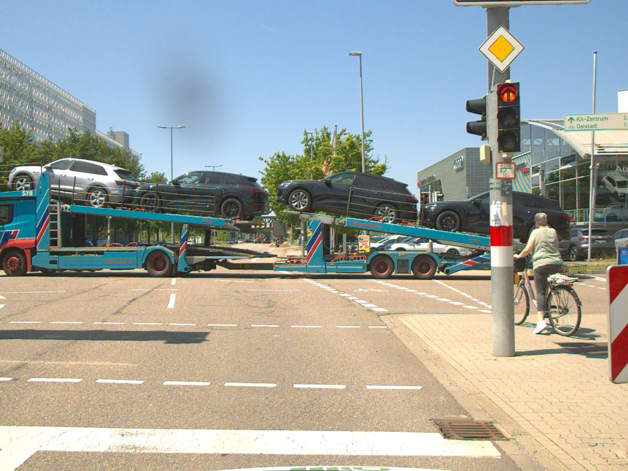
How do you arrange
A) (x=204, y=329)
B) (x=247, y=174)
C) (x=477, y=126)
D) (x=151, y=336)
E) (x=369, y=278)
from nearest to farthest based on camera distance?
1. (x=477, y=126)
2. (x=151, y=336)
3. (x=204, y=329)
4. (x=369, y=278)
5. (x=247, y=174)

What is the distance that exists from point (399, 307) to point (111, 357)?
22.0ft

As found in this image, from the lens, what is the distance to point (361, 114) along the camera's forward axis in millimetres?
32175

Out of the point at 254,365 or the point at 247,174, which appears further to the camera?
the point at 247,174

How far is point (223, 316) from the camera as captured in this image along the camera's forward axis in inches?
448

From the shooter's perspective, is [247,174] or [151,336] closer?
[151,336]

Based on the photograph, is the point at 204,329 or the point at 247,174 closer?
the point at 204,329

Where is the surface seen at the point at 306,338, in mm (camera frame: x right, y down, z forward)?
(-107, 1416, 9167)

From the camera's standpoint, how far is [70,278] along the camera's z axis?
21745 millimetres

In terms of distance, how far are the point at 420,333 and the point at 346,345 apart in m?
1.53

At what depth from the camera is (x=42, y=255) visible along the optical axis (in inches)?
878

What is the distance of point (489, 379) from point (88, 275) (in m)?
19.2

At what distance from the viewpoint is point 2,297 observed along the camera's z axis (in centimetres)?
1486

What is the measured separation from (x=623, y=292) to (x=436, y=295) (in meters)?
11.0

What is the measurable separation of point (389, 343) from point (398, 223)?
39.3ft

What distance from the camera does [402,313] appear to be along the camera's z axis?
39.1 ft

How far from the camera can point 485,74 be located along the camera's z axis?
26.0 ft

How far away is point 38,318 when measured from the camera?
36.0 feet

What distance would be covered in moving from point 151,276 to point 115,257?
1.38m

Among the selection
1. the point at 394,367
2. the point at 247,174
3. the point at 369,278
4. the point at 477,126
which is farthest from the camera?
the point at 247,174

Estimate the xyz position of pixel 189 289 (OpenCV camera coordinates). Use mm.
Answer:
(-3259, 1361, 16610)

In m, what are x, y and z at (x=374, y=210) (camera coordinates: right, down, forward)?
(1.99, -0.79, 20.86)

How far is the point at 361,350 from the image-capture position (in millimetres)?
8323
